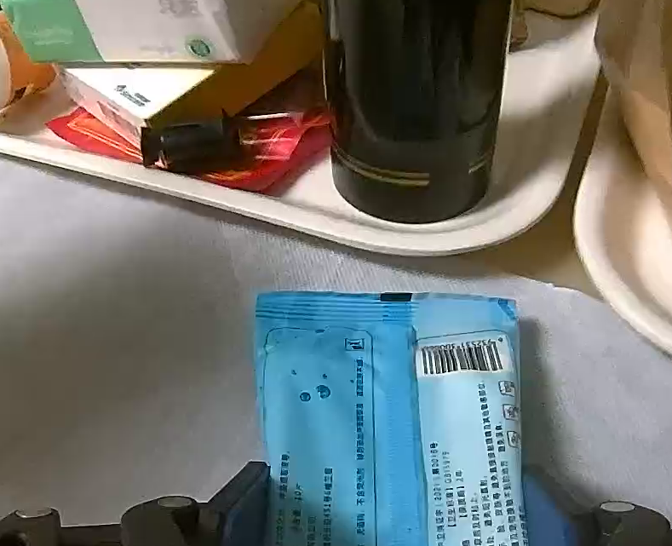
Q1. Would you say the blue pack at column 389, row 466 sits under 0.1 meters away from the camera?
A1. no

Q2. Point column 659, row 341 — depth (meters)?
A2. Maybe 0.19 meters.

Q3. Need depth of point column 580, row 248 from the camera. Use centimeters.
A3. Close to 21 centimeters.

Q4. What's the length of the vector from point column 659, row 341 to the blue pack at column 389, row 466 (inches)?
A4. My estimate is 4 inches.

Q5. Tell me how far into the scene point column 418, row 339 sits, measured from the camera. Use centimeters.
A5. Somewhere near 15 centimeters.

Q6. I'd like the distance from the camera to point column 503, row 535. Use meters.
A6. The depth is 0.12 meters.

